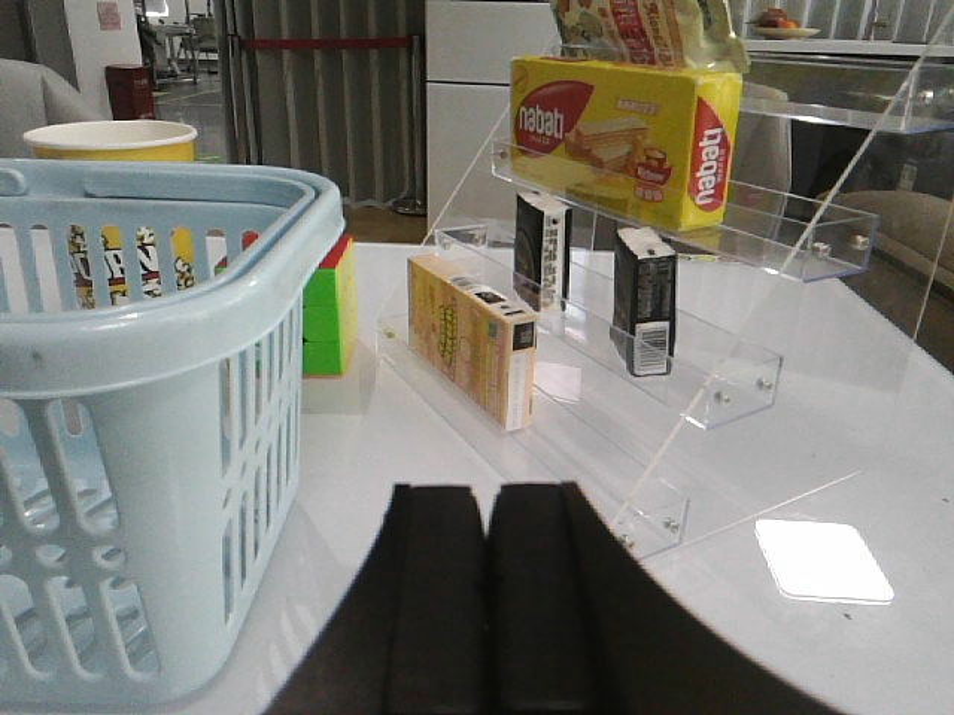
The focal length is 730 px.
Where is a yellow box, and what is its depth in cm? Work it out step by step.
Location: (634, 140)
Edges: (614, 212), (627, 65)
Size in the image = sqrt((627 - 614)^2 + (212 - 65)^2) = 148 px
Physical size ≈ 9.2 cm
Depth = focal length * physical size / size in the image = 730 * 9.2 / 148 = 45.4 cm
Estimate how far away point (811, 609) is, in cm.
36.4
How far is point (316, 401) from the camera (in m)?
0.546
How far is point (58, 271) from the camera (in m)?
0.406
